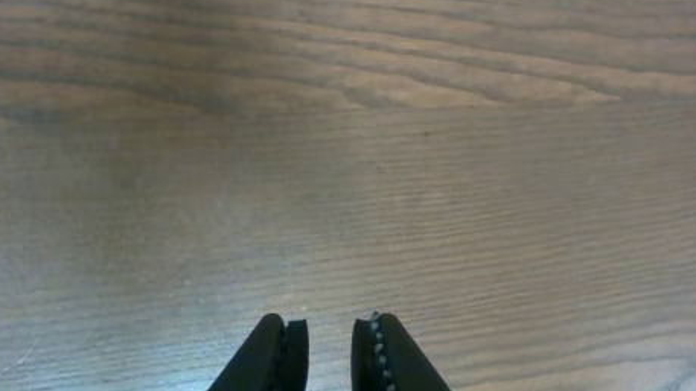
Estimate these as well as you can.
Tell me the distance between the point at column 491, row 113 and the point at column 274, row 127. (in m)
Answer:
I get 0.14 m.
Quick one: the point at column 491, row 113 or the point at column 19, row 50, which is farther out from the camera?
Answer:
The farther one is the point at column 491, row 113.
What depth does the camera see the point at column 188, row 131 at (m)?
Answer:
Looks like 0.24 m.
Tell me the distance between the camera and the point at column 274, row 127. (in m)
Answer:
The depth is 0.26 m.
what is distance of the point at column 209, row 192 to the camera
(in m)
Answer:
Roughly 0.24 m.
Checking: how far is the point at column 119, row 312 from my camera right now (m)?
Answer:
Maybe 0.22 m.
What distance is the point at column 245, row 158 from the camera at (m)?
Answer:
I'd estimate 0.25 m.
